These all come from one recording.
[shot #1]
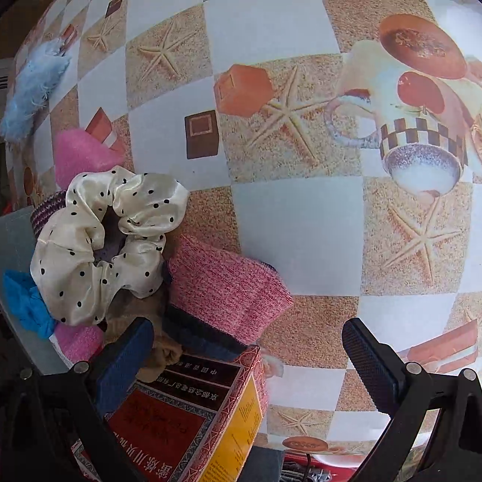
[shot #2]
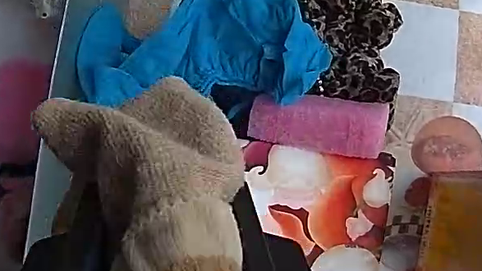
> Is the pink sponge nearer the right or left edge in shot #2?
right
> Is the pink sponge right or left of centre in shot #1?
left
